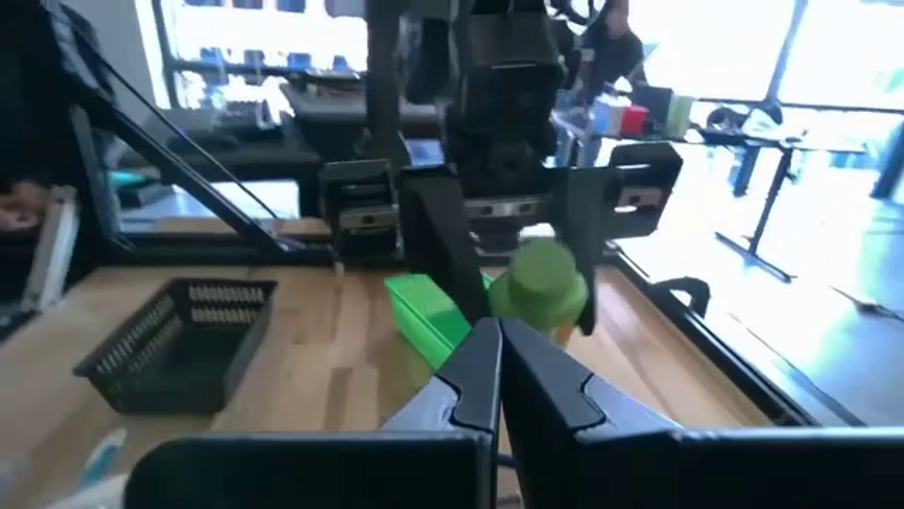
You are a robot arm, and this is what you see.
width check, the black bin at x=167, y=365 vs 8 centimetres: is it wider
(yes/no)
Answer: yes
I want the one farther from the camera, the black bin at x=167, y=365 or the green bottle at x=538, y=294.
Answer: the black bin
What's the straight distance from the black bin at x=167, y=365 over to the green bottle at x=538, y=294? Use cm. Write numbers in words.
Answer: forty-one centimetres
